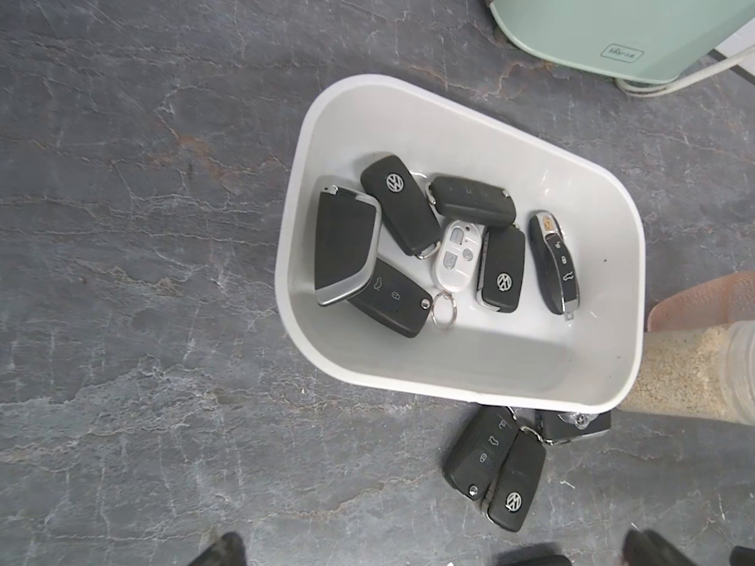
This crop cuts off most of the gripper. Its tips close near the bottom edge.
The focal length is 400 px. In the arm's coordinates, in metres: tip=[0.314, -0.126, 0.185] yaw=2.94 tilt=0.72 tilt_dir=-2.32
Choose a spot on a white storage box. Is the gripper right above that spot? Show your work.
White storage box: at (525, 358)
Where the gripper would land: (320, 440)
Gap right in the image ≈ 0.157 m
Gap up in the image ≈ 0.050 m
Image right, in the arm's axes = (cos(yaw), sin(yaw)) = (cos(2.94), sin(2.94)) = (-0.980, 0.200)
Image up, in the arm's axes = (-sin(yaw), cos(yaw)) = (-0.200, -0.980)
Move = gap right × image right + gap up × image up = 0.157 × (-0.980, 0.200) + 0.050 × (-0.200, -0.980) = (-0.164, -0.018) m
New position = tip + move = (0.314, -0.126) + (-0.164, -0.018) = (0.150, -0.144) m
Length of the move = √((-0.164)² + (-0.018)²) = 0.165 m
Lined up (within 0.02 m)? 0.165 ≥ 0.02, so no
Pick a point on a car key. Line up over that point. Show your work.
Car key: at (386, 179)
Where the gripper would land: (320, 440)
Gap right in the image ≈ 0.035 m
Gap up in the image ≈ 0.162 m
Image right, in the arm's axes = (cos(yaw), sin(yaw)) = (cos(2.94), sin(2.94)) = (-0.980, 0.200)
Image up, in the arm's axes = (-sin(yaw), cos(yaw)) = (-0.200, -0.980)
Move = gap right × image right + gap up × image up = 0.035 × (-0.980, 0.200) + 0.162 × (-0.200, -0.980) = (-0.067, -0.152) m
New position = tip + move = (0.314, -0.126) + (-0.067, -0.152) = (0.247, -0.278) m
Length of the move = √((-0.067)² + (-0.152)²) = 0.166 m
Already lined up (within 0.02 m)? 0.166 ≥ 0.02, so no
